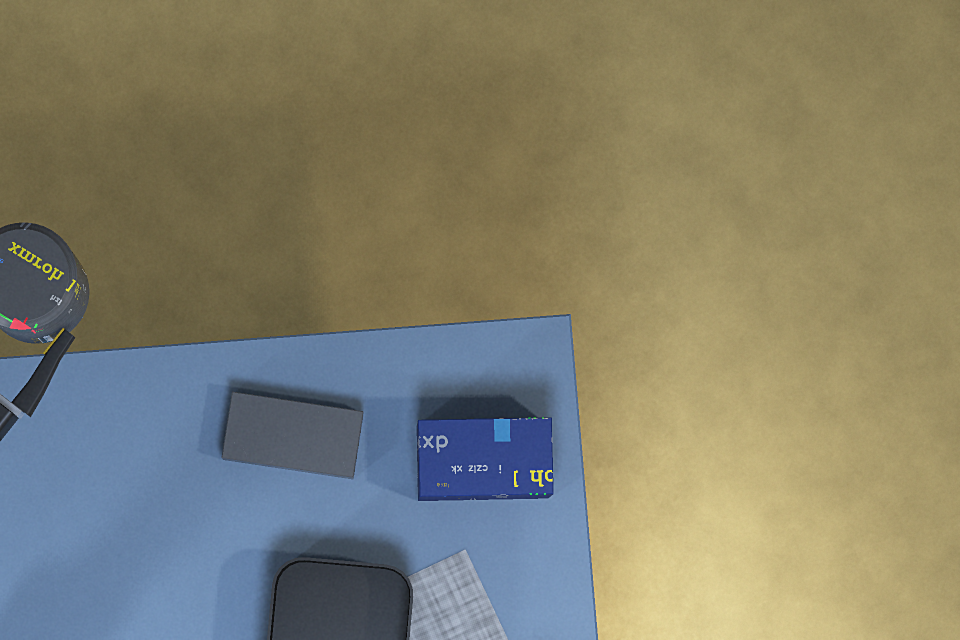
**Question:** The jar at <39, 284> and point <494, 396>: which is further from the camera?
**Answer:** point <494, 396>

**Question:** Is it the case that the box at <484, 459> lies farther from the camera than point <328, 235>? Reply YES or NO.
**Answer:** NO

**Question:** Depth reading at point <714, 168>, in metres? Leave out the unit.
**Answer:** 3.41

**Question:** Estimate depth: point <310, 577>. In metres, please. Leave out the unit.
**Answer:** 2.55

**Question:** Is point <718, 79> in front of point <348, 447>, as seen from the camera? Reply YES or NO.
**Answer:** NO

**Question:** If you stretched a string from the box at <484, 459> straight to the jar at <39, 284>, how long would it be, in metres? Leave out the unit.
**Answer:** 0.46

